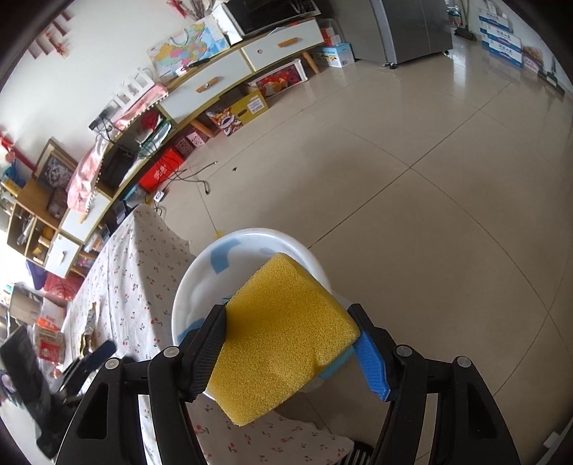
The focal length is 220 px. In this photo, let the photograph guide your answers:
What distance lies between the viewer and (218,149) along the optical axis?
0.98 m

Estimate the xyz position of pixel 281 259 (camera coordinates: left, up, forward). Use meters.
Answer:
(0.003, -0.004, 0.115)

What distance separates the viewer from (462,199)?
45.1 cm

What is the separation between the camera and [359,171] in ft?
2.01

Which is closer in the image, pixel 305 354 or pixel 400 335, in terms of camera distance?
pixel 305 354

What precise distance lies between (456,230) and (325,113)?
0.70 metres

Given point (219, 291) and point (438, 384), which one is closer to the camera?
point (438, 384)

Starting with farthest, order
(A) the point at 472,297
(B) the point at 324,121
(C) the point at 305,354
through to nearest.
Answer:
(B) the point at 324,121
(A) the point at 472,297
(C) the point at 305,354

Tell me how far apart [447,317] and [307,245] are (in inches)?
15.52

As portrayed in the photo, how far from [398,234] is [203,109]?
1.05 metres

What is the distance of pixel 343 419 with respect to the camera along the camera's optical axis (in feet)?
1.21

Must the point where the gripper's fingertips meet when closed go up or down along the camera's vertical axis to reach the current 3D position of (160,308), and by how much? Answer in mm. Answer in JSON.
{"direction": "down", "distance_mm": 45}

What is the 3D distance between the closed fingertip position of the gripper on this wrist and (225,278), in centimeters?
18.4

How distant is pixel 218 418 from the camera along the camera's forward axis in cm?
19.4

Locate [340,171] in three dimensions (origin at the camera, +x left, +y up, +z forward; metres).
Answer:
(-0.162, 0.247, 0.637)

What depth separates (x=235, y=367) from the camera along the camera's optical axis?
96mm

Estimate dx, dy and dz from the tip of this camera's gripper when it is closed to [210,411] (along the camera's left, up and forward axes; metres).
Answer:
(0.091, -0.149, 0.066)

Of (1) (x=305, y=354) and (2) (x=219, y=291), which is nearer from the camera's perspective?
(1) (x=305, y=354)

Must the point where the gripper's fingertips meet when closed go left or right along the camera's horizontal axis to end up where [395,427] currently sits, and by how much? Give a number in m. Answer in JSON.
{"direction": "right", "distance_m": 0.027}

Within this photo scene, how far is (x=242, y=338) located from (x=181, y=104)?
115.5cm

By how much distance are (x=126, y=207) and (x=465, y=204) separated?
58.56 inches

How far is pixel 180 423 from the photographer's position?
0.130 feet

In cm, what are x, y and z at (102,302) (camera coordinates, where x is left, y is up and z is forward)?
(36.8, -10.0, 31.5)

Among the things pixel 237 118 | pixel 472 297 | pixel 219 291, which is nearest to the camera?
pixel 219 291

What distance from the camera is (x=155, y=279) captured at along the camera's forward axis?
311 mm

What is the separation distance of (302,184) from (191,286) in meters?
0.51

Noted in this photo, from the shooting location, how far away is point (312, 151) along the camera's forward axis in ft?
2.37
